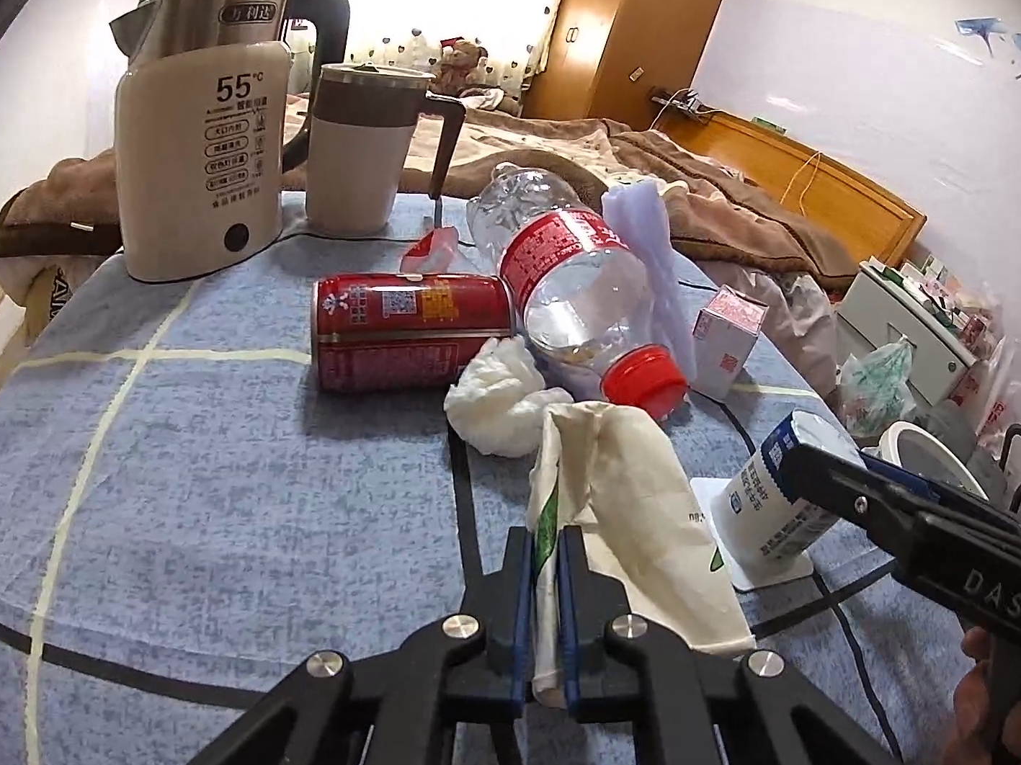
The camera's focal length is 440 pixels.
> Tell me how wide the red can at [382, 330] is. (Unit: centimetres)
4.7 centimetres
